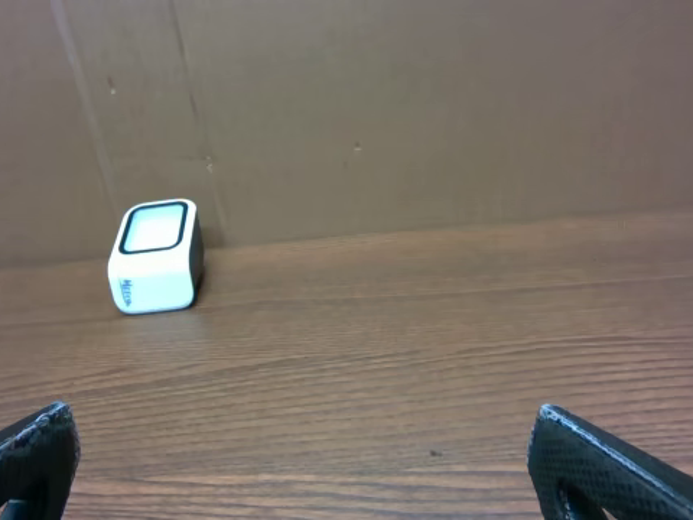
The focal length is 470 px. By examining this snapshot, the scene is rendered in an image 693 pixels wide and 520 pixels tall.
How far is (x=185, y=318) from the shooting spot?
48.1 cm

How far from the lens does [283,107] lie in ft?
1.859

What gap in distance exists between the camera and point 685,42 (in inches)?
21.49

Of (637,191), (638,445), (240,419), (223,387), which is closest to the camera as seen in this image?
(638,445)

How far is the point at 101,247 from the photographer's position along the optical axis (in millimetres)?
645

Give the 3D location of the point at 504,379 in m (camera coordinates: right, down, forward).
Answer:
(0.119, 0.091, 0.369)

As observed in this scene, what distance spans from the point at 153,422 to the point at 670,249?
0.543m

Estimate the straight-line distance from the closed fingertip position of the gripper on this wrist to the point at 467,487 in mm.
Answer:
233

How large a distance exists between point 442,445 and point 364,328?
14.6cm

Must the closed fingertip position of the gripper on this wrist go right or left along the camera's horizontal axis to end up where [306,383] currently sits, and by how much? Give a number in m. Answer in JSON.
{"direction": "left", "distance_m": 0.023}

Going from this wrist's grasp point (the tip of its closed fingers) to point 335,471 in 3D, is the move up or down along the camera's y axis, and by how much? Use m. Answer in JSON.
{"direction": "down", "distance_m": 0.102}

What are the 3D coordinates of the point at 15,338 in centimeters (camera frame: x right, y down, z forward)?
(-35.8, 8.5, 47.1)

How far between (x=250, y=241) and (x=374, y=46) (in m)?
0.294

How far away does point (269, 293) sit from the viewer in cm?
51.4

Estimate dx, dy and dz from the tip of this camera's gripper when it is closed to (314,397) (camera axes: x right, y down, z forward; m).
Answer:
(-0.016, 0.073, 0.269)

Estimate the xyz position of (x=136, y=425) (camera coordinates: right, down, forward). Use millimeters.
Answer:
(-163, 128, 347)

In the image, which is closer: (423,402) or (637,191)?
(423,402)

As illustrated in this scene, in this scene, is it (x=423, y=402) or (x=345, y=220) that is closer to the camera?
(x=423, y=402)

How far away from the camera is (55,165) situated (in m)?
0.591

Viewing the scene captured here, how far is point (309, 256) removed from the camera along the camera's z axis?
589 millimetres

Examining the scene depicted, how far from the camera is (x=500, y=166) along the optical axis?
0.605m

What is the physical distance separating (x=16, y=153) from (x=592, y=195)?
0.756 metres

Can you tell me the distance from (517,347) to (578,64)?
0.351 meters

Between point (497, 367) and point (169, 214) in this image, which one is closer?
point (497, 367)

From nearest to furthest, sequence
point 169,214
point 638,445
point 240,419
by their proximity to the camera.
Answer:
point 638,445 → point 240,419 → point 169,214

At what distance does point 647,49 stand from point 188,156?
0.547 m

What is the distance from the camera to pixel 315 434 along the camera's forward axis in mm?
331
